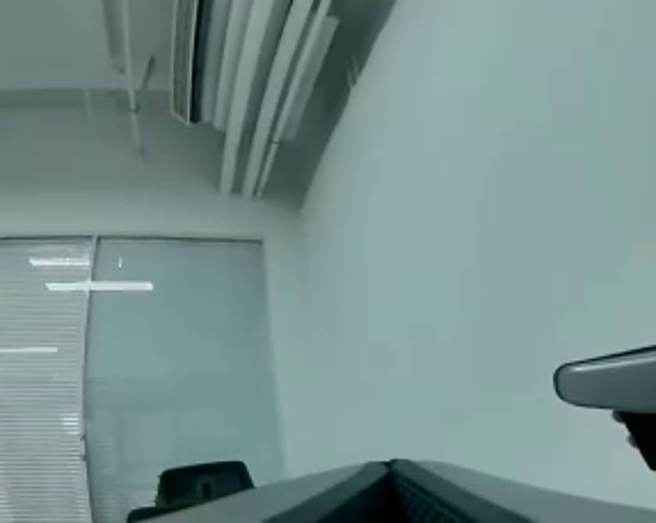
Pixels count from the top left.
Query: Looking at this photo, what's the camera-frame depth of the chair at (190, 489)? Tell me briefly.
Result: The camera is 0.87 metres from the chair at (190, 489).
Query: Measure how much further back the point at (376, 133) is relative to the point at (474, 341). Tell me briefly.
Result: It's 0.75 metres farther away.
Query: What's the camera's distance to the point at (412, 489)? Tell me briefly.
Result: 0.09 metres, roughly.
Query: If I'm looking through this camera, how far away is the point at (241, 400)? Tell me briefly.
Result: 2.13 metres.
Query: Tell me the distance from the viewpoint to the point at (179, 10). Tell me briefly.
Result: 1.69 metres or so.
